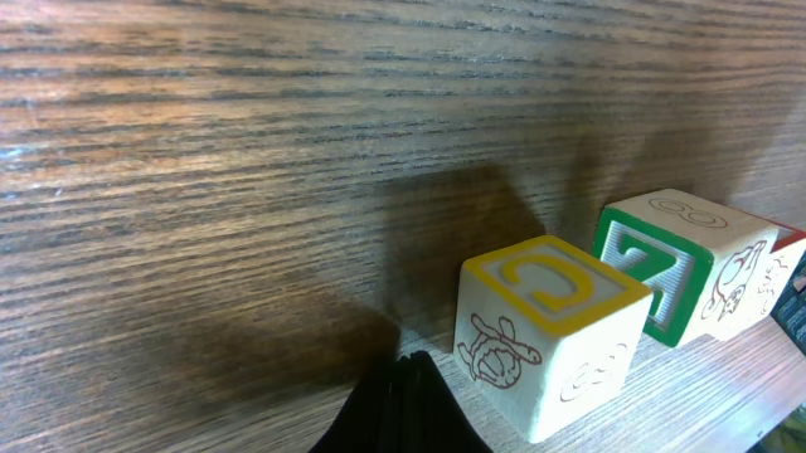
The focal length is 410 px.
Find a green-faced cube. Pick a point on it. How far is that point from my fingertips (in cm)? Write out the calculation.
Where the fingertips would meet: pixel (400, 372), depth ≈ 9.5 cm
Green-faced cube: pixel (686, 244), depth ≈ 9.6 cm
Ahead = object depth - fingertip depth = 9.6 - 9.5 = 0.1 cm
Right of the fingertips ≈ 6.8 cm
Down from the fingertips ≈ -3.0 cm
Straight-line distance = √(ahead² + right² + down²) = √(0.1² + 6.8² + (-3.0)²) = 7.4 cm
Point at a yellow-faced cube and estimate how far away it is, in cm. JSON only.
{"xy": [552, 310], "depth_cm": 8.0}
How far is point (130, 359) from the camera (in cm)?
6.7
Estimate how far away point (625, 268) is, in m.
0.110
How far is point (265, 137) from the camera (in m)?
0.064
